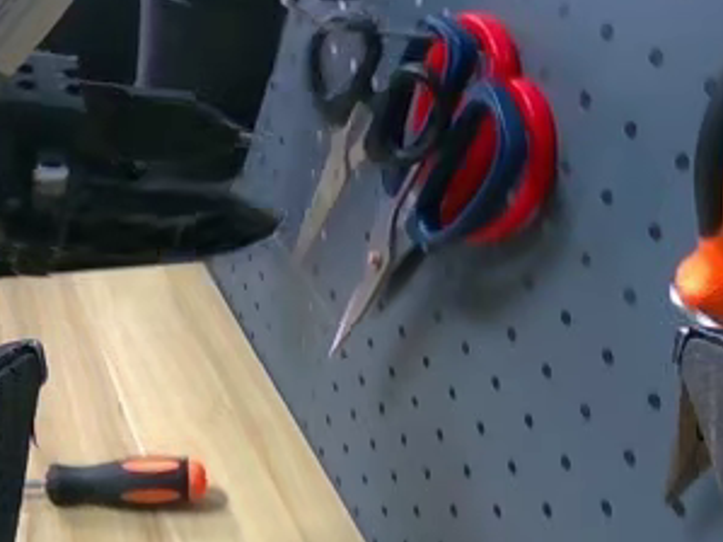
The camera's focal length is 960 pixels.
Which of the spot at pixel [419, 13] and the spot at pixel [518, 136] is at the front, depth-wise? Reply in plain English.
When the spot at pixel [419, 13] and the spot at pixel [518, 136] are compared by distance to the camera, the closer is the spot at pixel [518, 136].

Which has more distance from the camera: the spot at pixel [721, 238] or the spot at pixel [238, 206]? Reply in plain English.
Of the spot at pixel [238, 206] and the spot at pixel [721, 238], the more distant from the viewpoint is the spot at pixel [238, 206].

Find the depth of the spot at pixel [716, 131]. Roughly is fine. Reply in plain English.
The camera is separated from the spot at pixel [716, 131] by 24 cm.

